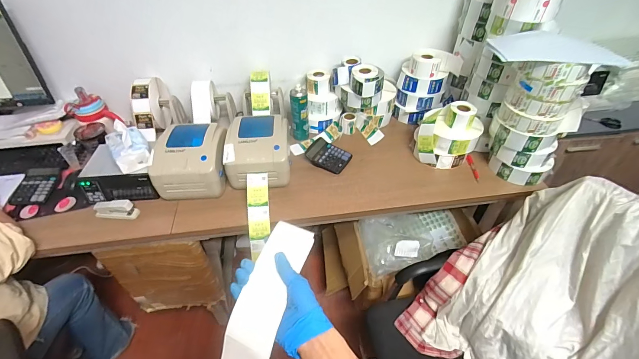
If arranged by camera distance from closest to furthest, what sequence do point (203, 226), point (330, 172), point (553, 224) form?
point (553, 224) < point (203, 226) < point (330, 172)

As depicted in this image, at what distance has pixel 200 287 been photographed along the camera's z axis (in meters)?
1.211

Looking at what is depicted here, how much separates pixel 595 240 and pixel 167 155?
118.9 cm

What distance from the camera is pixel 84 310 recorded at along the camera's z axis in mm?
1175

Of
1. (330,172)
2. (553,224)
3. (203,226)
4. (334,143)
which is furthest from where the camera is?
(334,143)

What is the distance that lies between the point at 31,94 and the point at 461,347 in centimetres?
170.6

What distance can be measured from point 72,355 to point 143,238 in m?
0.578

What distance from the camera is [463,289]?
3.156 ft

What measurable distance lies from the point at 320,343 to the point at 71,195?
107.7 cm

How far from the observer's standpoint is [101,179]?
1008mm

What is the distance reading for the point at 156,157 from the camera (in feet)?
3.113

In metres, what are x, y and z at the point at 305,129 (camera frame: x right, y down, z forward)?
(-0.056, -0.196, 1.246)

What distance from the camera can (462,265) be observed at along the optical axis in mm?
982

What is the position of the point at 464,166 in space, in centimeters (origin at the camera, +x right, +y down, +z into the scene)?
(51.9, -4.6, 112.7)

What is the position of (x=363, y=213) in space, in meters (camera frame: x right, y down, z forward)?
(0.139, 0.110, 1.011)

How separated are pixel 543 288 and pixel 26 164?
1.795 meters

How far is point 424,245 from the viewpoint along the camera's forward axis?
49.80 inches

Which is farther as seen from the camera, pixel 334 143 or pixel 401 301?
pixel 334 143

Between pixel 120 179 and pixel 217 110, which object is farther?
pixel 217 110

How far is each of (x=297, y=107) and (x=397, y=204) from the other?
0.496 metres

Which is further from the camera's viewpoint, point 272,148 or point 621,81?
point 621,81

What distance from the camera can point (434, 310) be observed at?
1.035 m

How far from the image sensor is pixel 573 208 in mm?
830
